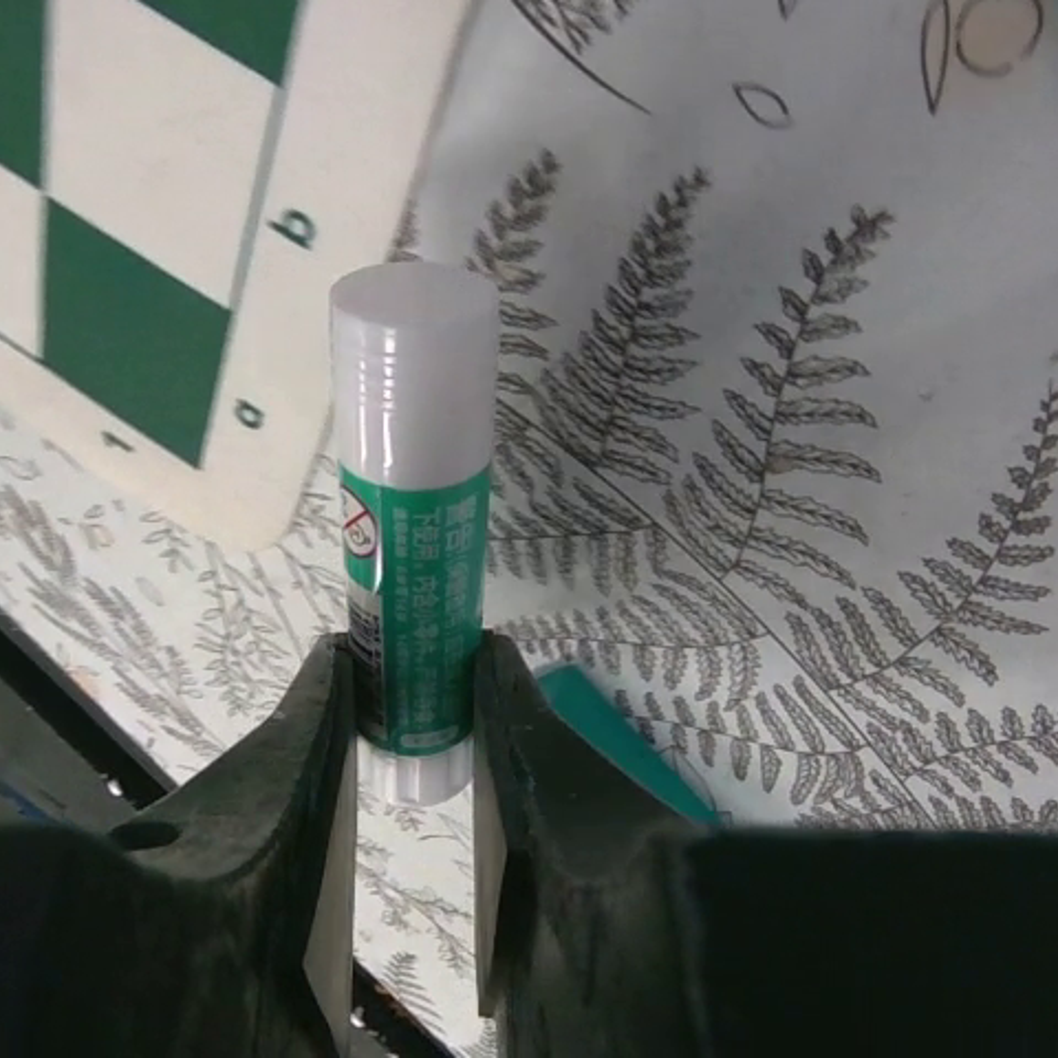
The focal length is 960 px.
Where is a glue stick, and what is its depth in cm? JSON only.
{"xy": [411, 307], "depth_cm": 10.1}
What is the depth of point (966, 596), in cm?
12.4
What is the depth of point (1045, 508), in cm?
11.2
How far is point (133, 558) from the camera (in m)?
0.208
